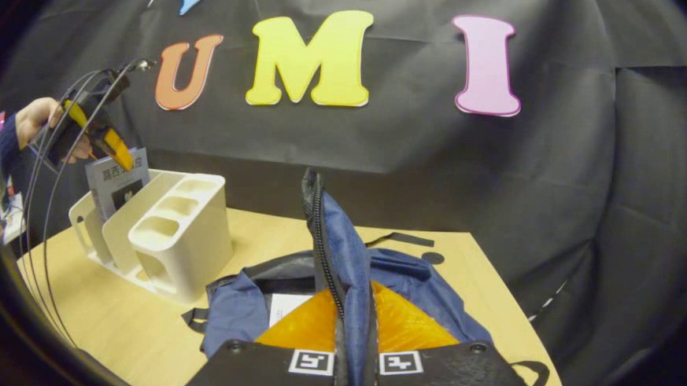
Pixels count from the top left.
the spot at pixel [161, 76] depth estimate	71.5 centimetres
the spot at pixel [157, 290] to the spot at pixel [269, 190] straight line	45.7 centimetres
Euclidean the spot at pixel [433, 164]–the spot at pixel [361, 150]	18.2 centimetres
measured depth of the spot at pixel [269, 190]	73.3 centimetres
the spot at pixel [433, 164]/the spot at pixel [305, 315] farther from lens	The spot at pixel [433, 164]
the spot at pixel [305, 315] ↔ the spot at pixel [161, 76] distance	108.8 centimetres
